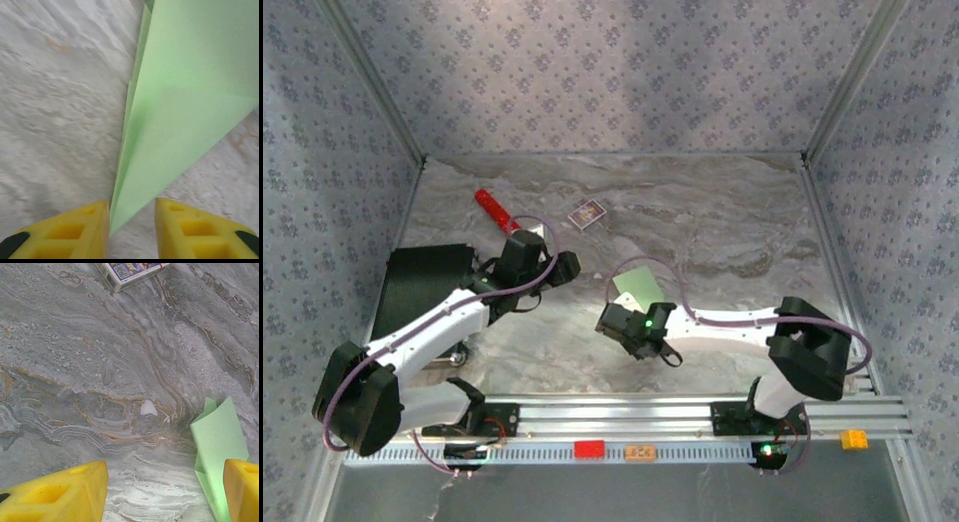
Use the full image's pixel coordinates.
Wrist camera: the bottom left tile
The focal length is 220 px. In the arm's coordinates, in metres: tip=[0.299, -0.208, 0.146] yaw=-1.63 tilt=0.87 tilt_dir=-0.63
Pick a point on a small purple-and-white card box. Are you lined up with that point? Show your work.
Small purple-and-white card box: at (131, 268)
Spot straight below the gripper: (88, 458)
Offset right in the image: about 0.024 m
Offset up in the image: about 0.208 m
Image right, in the arm's axes = (cos(yaw), sin(yaw)) = (cos(-1.63), sin(-1.63)) = (-0.059, -0.998)
Image up, in the arm's axes = (-sin(yaw), cos(yaw)) = (0.998, -0.059)
Move = offset right * image right + offset up * image up = 0.024 * (-0.059, -0.998) + 0.208 * (0.998, -0.059) = (0.206, -0.036) m
New position = tip + move = (0.299, -0.208) + (0.206, -0.036) = (0.505, -0.244) m
Distance to move = sqrt(0.206^2 + (-0.036)^2) = 0.209 m
Lined up (within 0.02 m)? 0.209 >= 0.02, so no
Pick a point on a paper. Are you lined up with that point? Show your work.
Paper: at (219, 440)
Spot straight below the gripper: (88, 458)
Offset right in the image: about 0.149 m
Offset up in the image: about 0.018 m
Image right, in the arm's axes = (cos(yaw), sin(yaw)) = (cos(-1.63), sin(-1.63)) = (-0.059, -0.998)
Image up, in the arm's axes = (-sin(yaw), cos(yaw)) = (0.998, -0.059)
Move = offset right * image right + offset up * image up = 0.149 * (-0.059, -0.998) + 0.018 * (0.998, -0.059) = (0.009, -0.150) m
New position = tip + move = (0.299, -0.208) + (0.009, -0.150) = (0.308, -0.358) m
Distance to move = sqrt(0.009^2 + (-0.150)^2) = 0.150 m
Lined up (within 0.02 m)? 0.150 >= 0.02, so no
